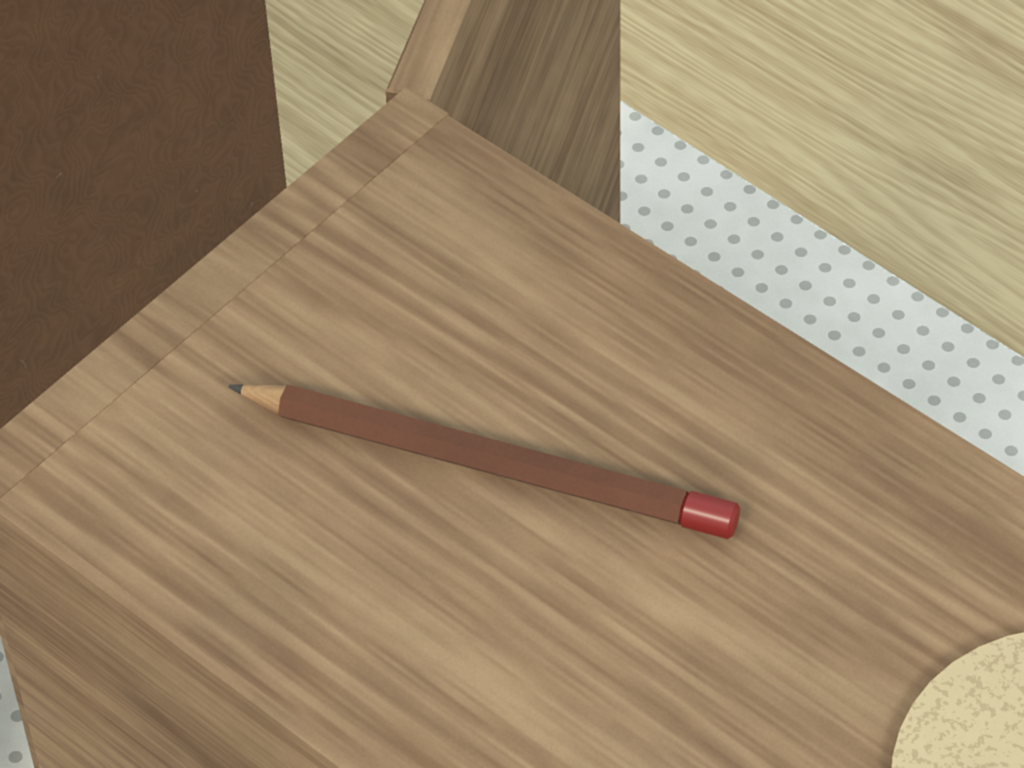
> farther from camera: the spot at (627, 139) than the spot at (205, 336)?
Options: Yes | No
Yes
> Depth to the pencil at pixel (499, 458), please.
Options: 183.3 cm | 92.1 cm
92.1 cm
> Is the distance from the camera to the spot at (240, 276) greater than the distance to the spot at (582, 142)?
Options: No | Yes
No
> Find the depth of the spot at (641, 104).
Options: 111.8 cm | 232.6 cm
232.6 cm
> Not the pixel distance, the real one: how far is the spot at (205, 336) from the pencil at pixel (499, 458)?
Options: 1.0 cm | 10.0 cm | 2.1 cm | 4.6 cm
10.0 cm
